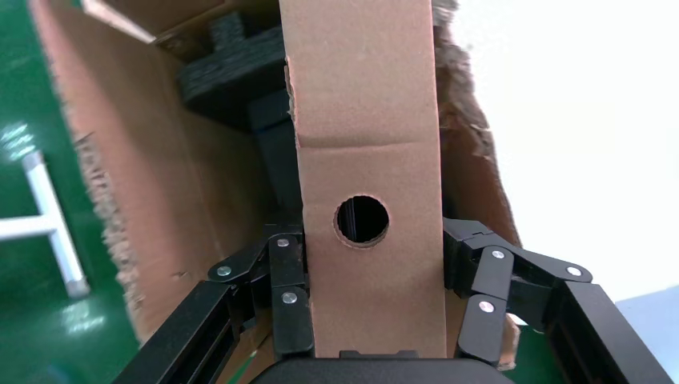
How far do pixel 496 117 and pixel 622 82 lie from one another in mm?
131

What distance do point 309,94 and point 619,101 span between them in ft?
1.282

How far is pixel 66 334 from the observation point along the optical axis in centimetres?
126.8

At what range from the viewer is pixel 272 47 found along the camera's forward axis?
0.395 meters

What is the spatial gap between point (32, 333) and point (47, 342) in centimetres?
6.7

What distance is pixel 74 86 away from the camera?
0.285 m

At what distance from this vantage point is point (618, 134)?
368mm

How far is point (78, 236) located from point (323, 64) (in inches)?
57.11

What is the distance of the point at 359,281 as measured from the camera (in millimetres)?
133

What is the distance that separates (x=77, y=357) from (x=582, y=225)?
1632mm

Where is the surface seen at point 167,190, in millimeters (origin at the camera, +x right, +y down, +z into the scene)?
(-177, -6, 356)

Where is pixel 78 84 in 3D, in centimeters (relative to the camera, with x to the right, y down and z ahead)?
(-22.0, -9.4, 28.9)

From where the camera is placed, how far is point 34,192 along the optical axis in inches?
47.53

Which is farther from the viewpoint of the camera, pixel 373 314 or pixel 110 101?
pixel 110 101

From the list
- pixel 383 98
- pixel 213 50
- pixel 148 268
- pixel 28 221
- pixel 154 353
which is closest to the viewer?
pixel 154 353

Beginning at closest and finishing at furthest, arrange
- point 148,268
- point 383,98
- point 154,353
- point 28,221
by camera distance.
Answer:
point 154,353
point 383,98
point 148,268
point 28,221

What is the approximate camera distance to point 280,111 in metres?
0.475

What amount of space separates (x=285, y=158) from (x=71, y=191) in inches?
44.28

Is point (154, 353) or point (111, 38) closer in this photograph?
point (154, 353)

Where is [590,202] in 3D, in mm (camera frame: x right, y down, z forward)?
(280, 7, 387)

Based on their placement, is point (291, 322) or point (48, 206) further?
point (48, 206)

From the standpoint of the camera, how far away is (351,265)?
0.132 meters

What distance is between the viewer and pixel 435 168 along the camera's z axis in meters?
0.127
